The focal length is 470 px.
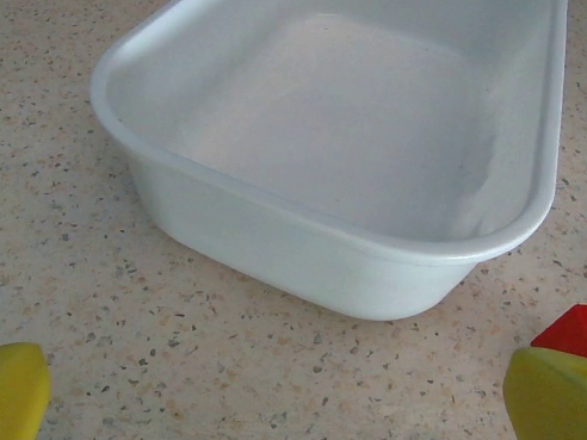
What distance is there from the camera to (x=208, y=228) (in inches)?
6.36

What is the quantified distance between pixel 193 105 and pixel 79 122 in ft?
0.20

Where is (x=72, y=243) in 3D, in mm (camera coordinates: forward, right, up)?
(191, -93, -10)

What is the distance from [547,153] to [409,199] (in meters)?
0.07

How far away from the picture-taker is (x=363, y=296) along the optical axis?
0.502 ft

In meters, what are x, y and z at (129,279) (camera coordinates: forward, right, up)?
(0.184, -0.066, -0.024)

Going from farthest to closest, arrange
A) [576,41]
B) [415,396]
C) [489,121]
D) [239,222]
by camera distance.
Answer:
1. [576,41]
2. [489,121]
3. [415,396]
4. [239,222]

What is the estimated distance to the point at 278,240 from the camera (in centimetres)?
14.5

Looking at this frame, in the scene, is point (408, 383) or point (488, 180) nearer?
point (408, 383)

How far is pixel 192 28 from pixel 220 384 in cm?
15.4

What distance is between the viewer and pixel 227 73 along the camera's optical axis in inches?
10.24

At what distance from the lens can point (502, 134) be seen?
0.23 m

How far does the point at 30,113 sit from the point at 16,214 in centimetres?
7.1

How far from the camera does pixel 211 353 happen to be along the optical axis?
0.17 meters

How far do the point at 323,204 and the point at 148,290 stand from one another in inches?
3.39

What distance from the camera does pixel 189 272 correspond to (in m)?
0.19

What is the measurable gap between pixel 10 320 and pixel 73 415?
0.05 metres

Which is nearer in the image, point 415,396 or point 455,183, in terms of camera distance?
point 415,396

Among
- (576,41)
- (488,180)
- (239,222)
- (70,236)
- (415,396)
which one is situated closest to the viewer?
(239,222)

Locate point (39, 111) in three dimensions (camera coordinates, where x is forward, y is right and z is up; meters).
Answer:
(0.241, -0.137, 0.059)

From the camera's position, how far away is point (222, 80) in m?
0.26

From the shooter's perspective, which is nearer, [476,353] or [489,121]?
[476,353]

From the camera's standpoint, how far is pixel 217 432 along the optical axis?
15.3 cm
